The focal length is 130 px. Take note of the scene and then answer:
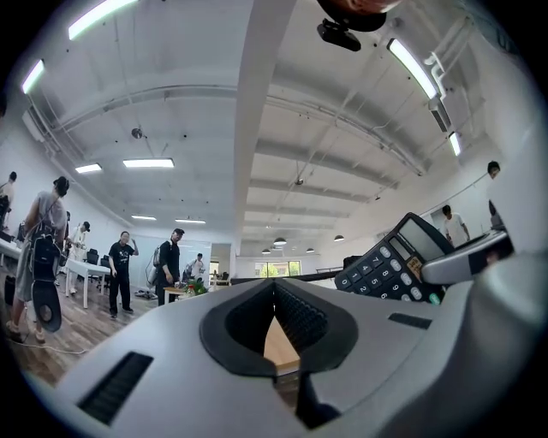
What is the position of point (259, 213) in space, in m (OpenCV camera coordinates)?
(-0.628, -0.167, 5.959)

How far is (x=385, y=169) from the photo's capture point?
136.54 inches

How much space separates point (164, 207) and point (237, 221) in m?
4.899

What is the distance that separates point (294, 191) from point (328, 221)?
355.3 centimetres

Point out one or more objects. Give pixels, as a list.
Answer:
- tabletop (281, 347)
- calculator (394, 265)

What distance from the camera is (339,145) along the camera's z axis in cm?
281.9

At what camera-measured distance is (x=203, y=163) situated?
3220mm

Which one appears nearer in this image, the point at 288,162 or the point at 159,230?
the point at 288,162

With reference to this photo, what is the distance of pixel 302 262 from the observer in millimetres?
6821

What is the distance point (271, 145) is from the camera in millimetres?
2871

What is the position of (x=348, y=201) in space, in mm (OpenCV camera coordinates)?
(3513, -727, 5537)

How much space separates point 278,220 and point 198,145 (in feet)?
15.518

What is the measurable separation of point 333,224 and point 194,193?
7.130 meters

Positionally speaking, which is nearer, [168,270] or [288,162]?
[168,270]

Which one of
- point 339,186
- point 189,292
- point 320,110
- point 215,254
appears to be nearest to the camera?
point 189,292

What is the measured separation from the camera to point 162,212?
5.258m

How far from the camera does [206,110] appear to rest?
193.2 cm

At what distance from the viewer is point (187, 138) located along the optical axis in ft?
7.896
